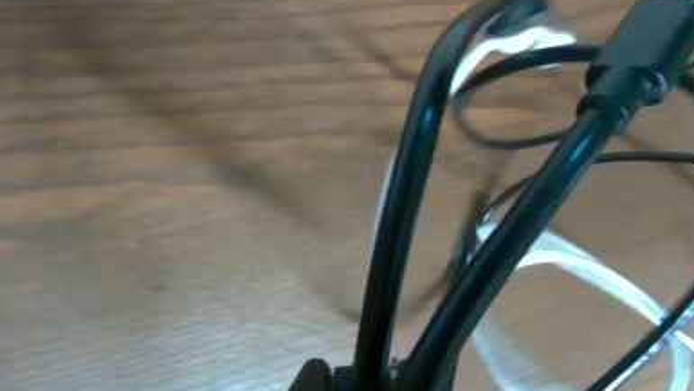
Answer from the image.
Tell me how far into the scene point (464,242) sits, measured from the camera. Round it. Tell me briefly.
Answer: From the lens, point (464,242) is about 0.31 m away.
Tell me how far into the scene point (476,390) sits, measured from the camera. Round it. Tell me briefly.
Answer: From the lens, point (476,390) is about 0.31 m away.
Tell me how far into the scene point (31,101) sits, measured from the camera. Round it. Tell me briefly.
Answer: From the lens, point (31,101) is about 0.25 m away.
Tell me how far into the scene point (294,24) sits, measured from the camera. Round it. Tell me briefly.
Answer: From the lens, point (294,24) is about 0.29 m away.
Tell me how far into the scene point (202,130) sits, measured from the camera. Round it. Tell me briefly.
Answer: From the lens, point (202,130) is about 0.27 m away.
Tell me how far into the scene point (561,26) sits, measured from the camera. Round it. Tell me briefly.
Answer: From the lens, point (561,26) is about 0.34 m away.
